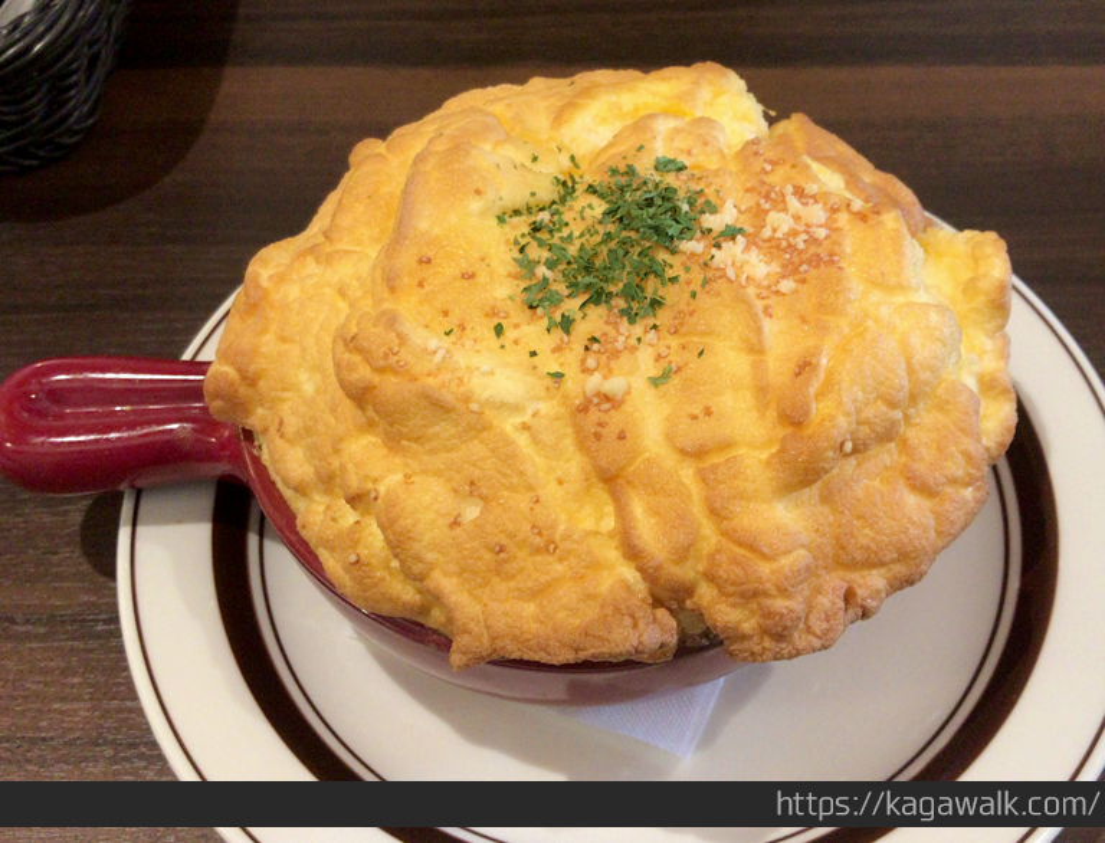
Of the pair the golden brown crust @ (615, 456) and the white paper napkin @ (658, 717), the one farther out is the white paper napkin.
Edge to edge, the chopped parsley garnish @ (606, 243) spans 3.9 centimetres.
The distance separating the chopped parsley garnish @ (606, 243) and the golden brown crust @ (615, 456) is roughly 5.0 centimetres.
